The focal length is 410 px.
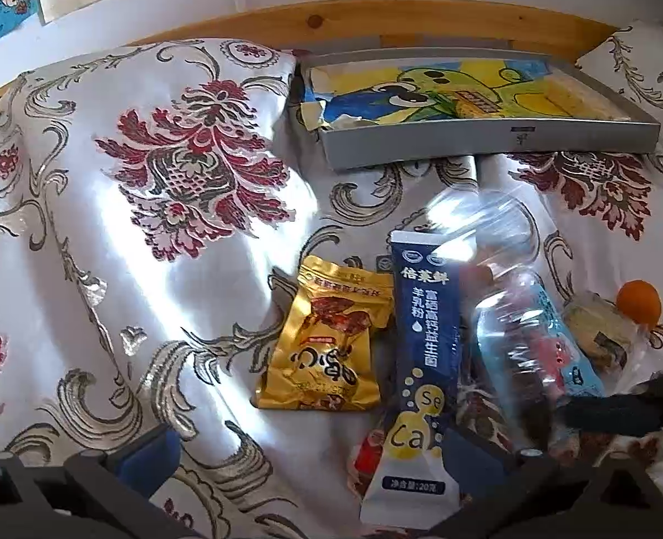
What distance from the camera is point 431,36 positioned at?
0.475 m

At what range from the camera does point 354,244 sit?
0.297m

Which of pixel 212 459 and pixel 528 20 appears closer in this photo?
pixel 212 459

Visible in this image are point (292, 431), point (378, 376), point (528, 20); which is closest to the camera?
point (292, 431)

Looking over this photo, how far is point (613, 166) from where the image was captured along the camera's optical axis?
30.3cm

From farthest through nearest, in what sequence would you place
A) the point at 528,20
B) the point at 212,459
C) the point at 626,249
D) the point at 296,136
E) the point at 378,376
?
the point at 528,20 → the point at 296,136 → the point at 626,249 → the point at 378,376 → the point at 212,459

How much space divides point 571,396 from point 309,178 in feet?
0.843

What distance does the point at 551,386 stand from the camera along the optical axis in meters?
0.193

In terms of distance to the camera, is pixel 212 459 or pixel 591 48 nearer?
pixel 212 459

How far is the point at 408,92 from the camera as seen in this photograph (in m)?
0.437

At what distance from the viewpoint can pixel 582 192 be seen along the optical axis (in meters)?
0.289

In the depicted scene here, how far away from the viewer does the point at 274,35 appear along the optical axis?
45.9 cm

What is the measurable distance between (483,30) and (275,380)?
1.730ft

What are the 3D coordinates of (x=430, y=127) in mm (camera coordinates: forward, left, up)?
(299, -76, 111)

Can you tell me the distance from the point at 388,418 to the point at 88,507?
141mm

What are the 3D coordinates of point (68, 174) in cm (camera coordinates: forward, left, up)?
(22.7, 17.1, 6.9)

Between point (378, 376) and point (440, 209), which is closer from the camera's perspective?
point (378, 376)

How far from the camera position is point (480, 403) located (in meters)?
0.205

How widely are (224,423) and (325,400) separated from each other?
0.058 m

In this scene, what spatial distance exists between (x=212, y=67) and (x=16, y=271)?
0.831ft

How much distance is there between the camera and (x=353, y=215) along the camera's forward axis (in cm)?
32.0

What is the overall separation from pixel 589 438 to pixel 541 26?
548mm

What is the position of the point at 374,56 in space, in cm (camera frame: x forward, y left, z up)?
(48.5, -5.8, 28.0)
